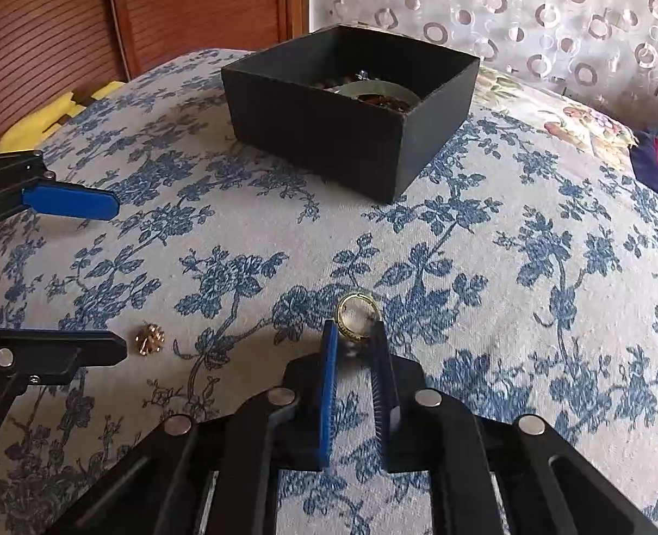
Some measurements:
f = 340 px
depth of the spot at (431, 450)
The depth is 69 millimetres.
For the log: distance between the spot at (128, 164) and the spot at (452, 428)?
roughly 263 millimetres
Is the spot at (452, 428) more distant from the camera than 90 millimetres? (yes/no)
No.
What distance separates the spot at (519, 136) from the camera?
The spot at (519, 136) sits about 222 millimetres away.
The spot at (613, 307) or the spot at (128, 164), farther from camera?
The spot at (128, 164) is deeper.
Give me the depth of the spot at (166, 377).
124 millimetres, roughly.
